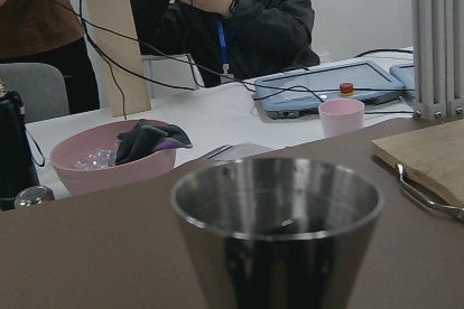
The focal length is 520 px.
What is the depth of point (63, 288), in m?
0.47
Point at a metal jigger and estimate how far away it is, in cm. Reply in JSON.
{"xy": [268, 215], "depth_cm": 14.6}
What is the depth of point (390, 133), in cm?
67.9
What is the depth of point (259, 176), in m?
0.15
